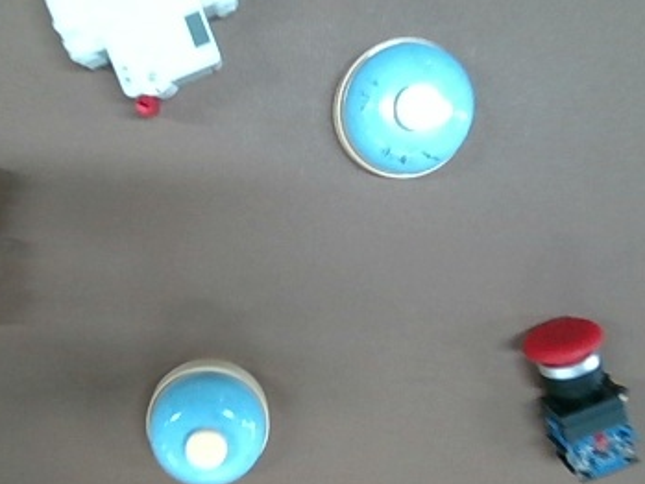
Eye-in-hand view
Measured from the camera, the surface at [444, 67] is 12.8 inches away.
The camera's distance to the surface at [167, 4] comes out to 12.1 inches.
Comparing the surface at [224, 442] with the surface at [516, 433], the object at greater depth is the surface at [516, 433].
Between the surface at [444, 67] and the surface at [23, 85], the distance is 7.7 inches.
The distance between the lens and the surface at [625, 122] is 14.5 inches.
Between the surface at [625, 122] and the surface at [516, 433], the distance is 6.6 inches.
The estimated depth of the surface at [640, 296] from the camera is 15.1 inches.
